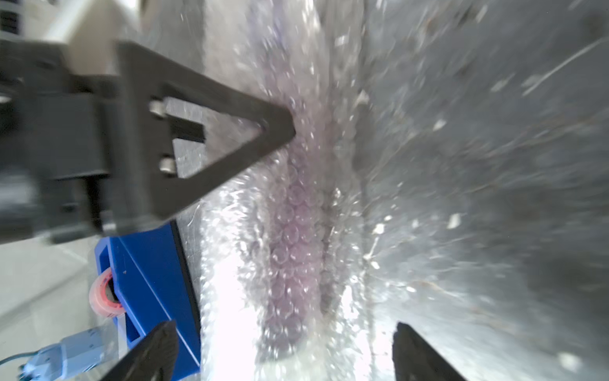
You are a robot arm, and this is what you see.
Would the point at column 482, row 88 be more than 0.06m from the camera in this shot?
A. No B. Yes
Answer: B
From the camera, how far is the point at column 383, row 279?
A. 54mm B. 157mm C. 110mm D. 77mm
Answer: B
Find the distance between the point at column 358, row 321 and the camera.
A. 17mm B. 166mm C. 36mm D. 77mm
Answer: B
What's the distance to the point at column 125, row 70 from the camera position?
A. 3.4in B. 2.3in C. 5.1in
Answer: A
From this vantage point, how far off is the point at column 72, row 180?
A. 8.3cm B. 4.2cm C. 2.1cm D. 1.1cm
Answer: A
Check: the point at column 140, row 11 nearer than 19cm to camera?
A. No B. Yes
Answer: B
